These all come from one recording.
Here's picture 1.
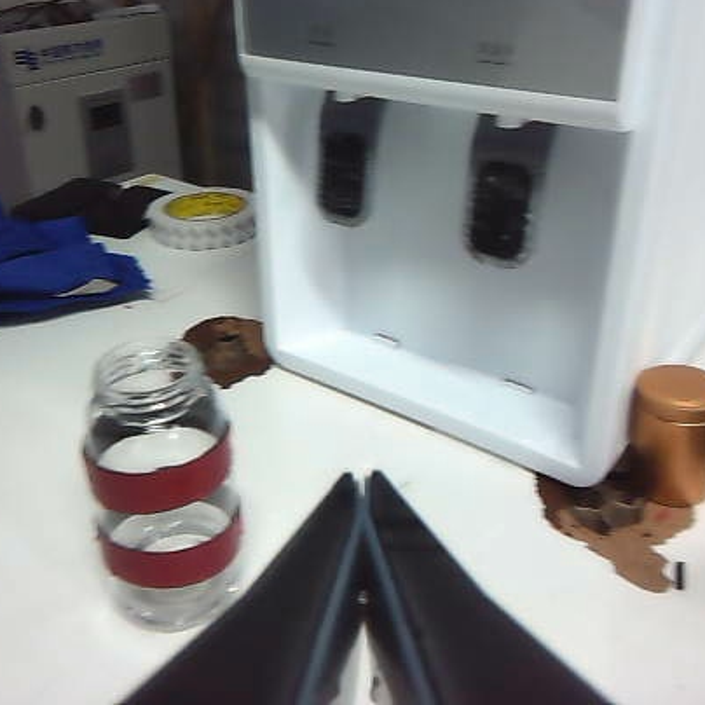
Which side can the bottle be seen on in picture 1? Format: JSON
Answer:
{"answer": "left"}
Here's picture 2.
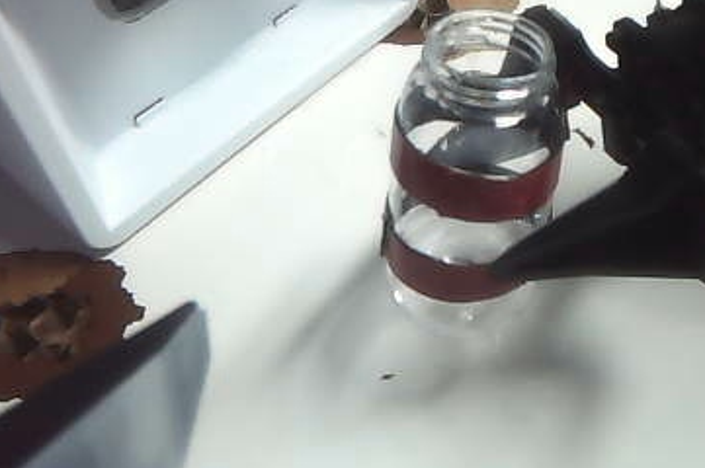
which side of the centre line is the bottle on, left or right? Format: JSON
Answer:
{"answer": "right"}
